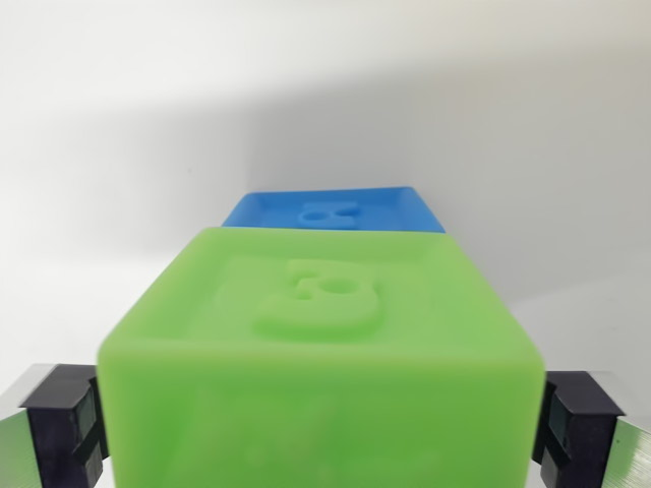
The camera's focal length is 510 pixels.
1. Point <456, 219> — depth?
16.3 cm
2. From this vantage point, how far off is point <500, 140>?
15.6 cm
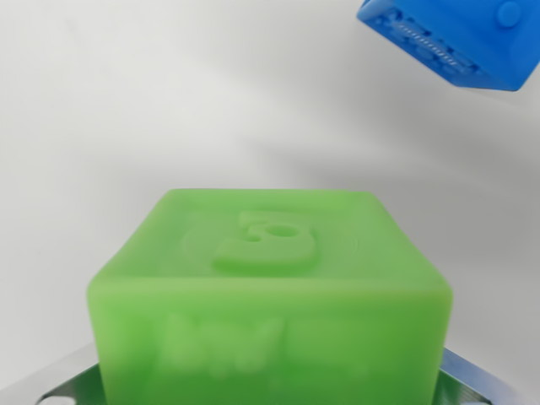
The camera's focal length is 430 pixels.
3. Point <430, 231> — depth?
20.2 cm
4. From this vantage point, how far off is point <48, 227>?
20.1 cm
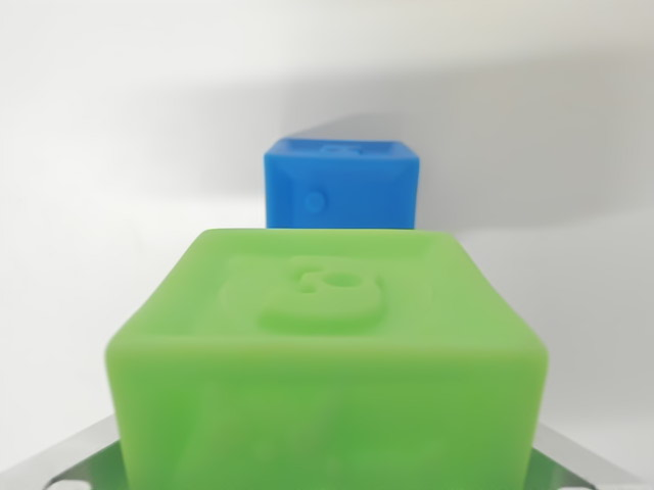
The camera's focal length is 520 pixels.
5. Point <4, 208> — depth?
23.3 cm
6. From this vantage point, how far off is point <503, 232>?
23.3 cm
